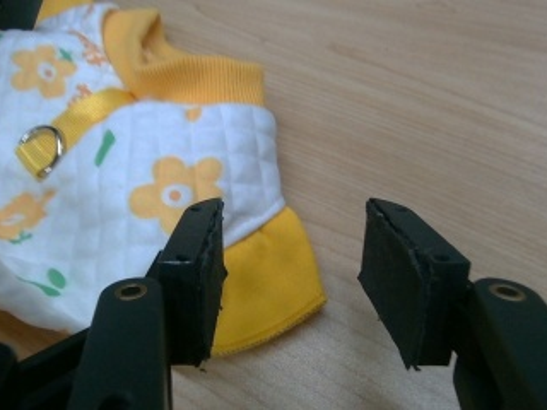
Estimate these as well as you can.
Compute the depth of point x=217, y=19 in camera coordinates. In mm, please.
About 216 mm
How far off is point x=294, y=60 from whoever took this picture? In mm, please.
About 192 mm
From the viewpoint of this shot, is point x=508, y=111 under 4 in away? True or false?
False
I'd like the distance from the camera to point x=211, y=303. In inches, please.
About 3.1 in
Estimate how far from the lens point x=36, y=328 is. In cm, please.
About 10.5 cm
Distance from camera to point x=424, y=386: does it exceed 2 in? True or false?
True
